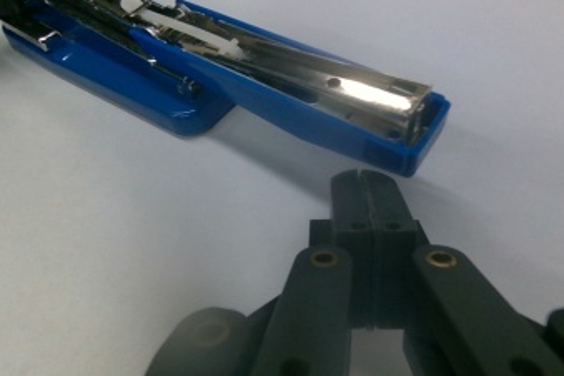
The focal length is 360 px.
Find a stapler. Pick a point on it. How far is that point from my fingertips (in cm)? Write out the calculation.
Where the fingertips would meet: at (355, 198), depth ~ 11.2 cm
Stapler: at (177, 60), depth ~ 12.8 cm
Ahead = object depth - fingertip depth = 12.8 - 11.2 = 1.6 cm
Right of the fingertips ~ -6.2 cm
Down from the fingertips ~ -4.8 cm
Distance = sqrt(ahead**2 + right**2 + down**2) = sqrt(1.6**2 + (-6.2)**2 + (-4.8)**2) = 8.0 cm
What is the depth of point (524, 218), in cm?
11.9
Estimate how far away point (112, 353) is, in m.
0.100
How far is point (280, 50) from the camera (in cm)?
11.7
